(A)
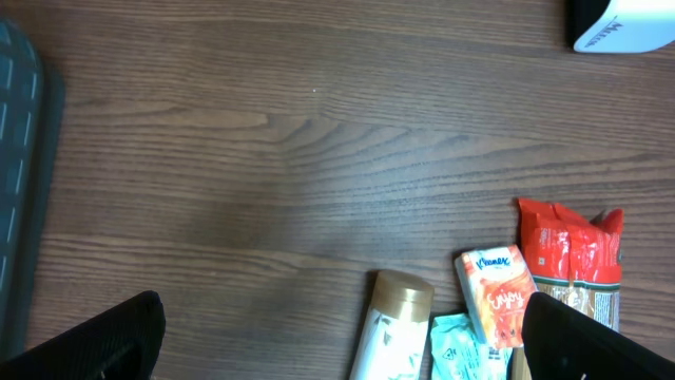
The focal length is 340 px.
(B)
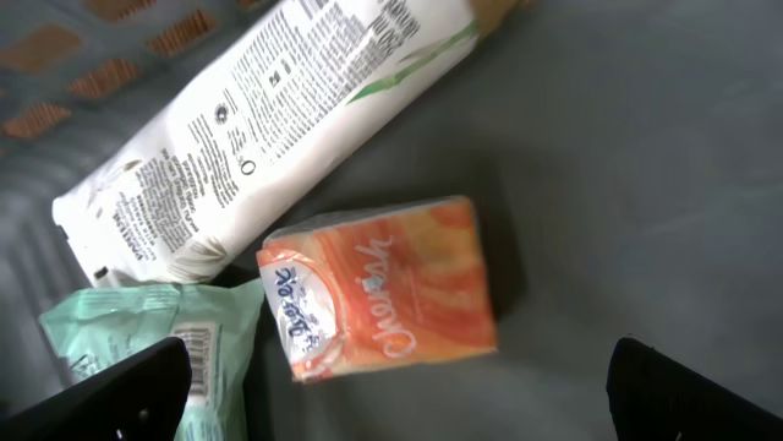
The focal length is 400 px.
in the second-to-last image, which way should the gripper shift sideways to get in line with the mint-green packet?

right

